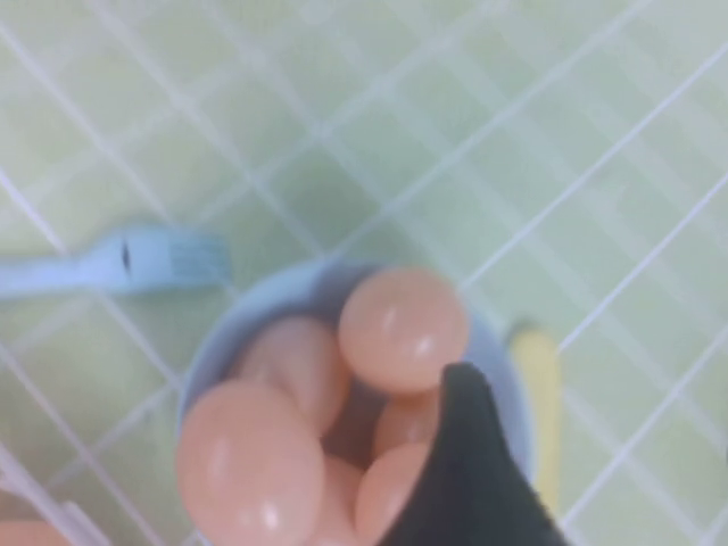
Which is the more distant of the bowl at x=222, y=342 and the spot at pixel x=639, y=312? The spot at pixel x=639, y=312 lies farther out.
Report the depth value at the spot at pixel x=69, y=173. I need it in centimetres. 30.0 centimetres.
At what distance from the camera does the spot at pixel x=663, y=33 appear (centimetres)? Maybe 38.7 centimetres.
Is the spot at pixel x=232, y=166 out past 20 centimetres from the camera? yes
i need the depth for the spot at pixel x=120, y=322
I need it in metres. Maybe 0.278 metres.
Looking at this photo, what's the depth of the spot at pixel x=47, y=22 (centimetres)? The camera is 32.5 centimetres from the spot at pixel x=47, y=22.
